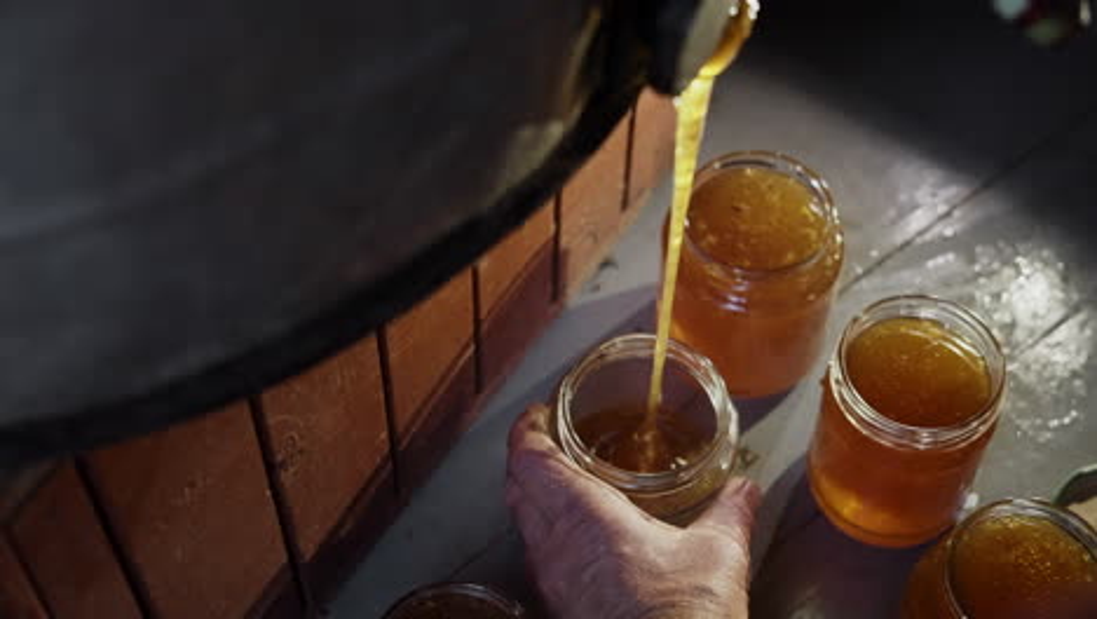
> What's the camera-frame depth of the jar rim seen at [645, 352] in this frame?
93.6 cm.
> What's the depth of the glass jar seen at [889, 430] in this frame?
89.3 cm.
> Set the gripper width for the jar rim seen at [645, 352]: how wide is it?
7.6 cm.
